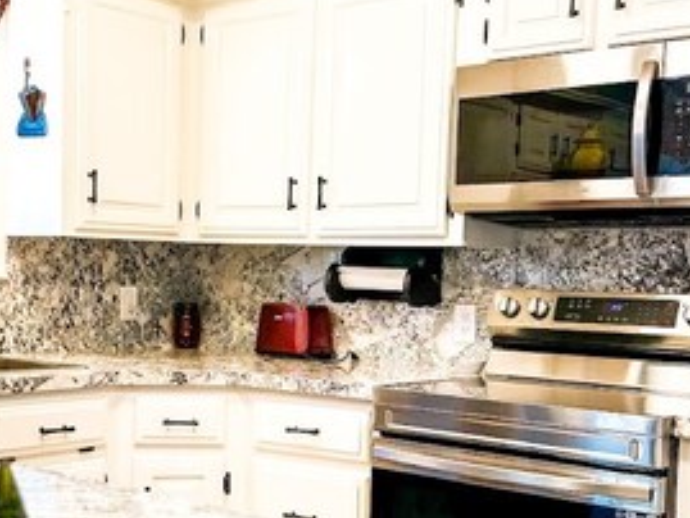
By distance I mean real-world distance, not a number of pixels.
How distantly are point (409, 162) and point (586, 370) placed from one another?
2.66 ft

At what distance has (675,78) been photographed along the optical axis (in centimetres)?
312

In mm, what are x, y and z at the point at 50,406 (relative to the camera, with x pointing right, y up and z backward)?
(-824, -412, -3239)

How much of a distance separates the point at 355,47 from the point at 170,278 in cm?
125

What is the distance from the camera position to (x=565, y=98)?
331cm

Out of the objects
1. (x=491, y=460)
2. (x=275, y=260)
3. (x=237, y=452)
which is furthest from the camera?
(x=275, y=260)

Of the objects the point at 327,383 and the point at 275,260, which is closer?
the point at 327,383

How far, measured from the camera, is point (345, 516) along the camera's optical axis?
333 cm

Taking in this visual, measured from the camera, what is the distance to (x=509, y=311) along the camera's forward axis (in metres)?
3.63

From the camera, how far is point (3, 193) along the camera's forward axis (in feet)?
12.9

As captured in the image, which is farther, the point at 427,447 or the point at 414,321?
the point at 414,321

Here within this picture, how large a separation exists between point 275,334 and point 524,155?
3.82ft

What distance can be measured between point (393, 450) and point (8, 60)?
1873 millimetres

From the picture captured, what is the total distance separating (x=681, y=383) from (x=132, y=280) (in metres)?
2.02

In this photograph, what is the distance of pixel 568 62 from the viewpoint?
3308 mm

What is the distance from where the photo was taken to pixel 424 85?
361 cm

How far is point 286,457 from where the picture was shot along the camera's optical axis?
347 cm

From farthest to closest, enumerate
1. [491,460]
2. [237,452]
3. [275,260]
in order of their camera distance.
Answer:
1. [275,260]
2. [237,452]
3. [491,460]

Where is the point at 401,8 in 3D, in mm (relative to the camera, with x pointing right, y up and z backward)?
(167, 754, -3663)

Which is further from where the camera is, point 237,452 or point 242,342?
point 242,342

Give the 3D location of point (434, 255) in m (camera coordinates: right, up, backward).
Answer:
(0.29, 0.01, -3.86)

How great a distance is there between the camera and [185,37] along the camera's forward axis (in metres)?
4.12

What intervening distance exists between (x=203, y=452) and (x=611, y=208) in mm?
1387
